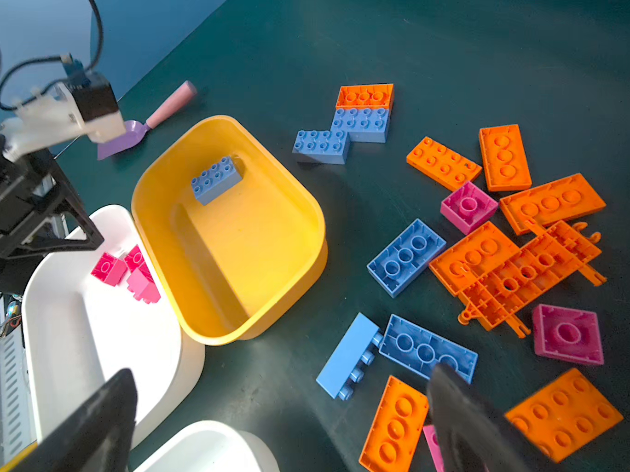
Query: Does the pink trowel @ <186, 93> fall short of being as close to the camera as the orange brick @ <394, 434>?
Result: Yes.
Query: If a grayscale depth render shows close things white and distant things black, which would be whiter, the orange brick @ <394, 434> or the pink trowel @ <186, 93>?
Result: The orange brick.
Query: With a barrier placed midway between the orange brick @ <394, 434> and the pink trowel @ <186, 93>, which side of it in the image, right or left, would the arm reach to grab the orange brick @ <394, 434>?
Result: Right.
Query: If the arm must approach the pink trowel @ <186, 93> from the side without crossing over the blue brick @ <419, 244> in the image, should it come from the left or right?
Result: Left.
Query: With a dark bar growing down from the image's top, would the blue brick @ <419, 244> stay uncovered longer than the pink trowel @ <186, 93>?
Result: Yes.
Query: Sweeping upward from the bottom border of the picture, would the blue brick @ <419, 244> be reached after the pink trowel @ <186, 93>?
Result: No.
